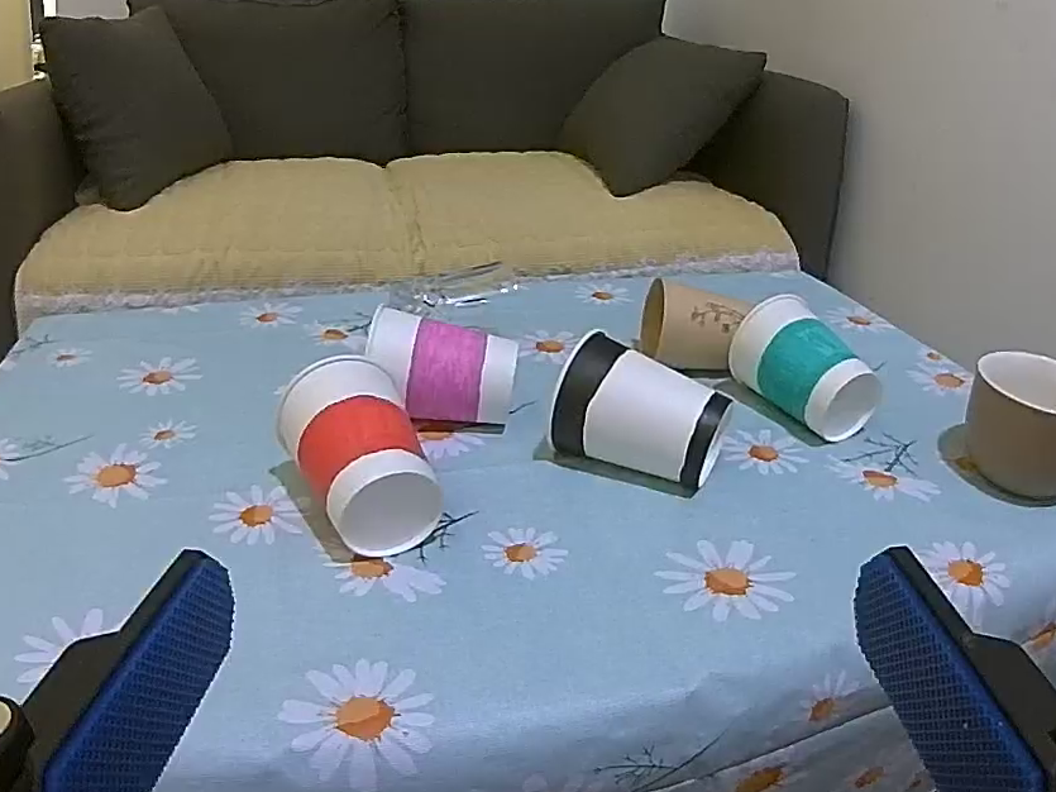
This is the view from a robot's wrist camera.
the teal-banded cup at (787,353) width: 6.1 cm.
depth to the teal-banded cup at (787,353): 49.7 cm.
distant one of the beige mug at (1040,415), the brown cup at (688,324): The brown cup.
